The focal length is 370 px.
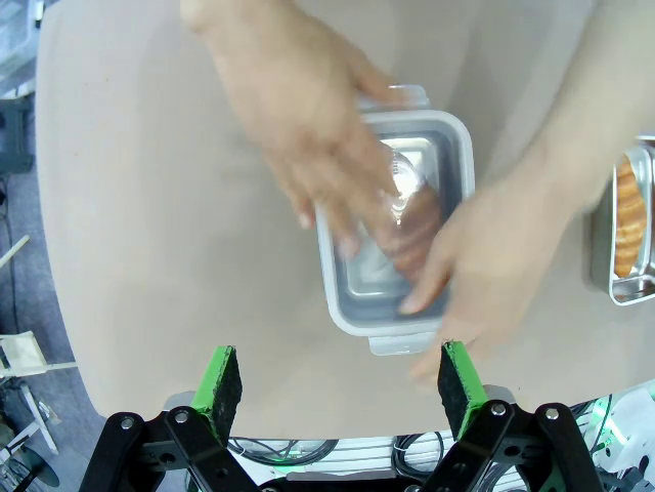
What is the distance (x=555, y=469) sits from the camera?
0.232 feet

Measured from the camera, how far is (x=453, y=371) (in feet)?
0.377

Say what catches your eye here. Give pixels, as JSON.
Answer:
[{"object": "clear plastic lid", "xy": [430, 155]}]

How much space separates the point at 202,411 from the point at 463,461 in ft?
0.241

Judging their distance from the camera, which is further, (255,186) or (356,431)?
(356,431)

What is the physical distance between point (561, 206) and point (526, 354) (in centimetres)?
26.4

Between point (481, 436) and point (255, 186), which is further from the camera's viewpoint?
point (255, 186)

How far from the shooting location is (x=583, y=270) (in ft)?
1.199

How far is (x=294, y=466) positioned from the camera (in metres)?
0.589

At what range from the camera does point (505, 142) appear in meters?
0.340

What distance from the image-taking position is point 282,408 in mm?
424

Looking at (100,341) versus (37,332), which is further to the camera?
(37,332)

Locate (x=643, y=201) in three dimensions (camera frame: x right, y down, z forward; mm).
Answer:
(359, -57, 310)

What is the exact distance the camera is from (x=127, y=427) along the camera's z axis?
0.283ft

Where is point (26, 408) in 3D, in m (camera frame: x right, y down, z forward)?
(-1.812, 0.944, 1.559)

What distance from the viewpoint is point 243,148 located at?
0.355 meters

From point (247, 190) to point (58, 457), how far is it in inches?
96.92

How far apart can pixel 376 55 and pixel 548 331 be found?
1.194ft
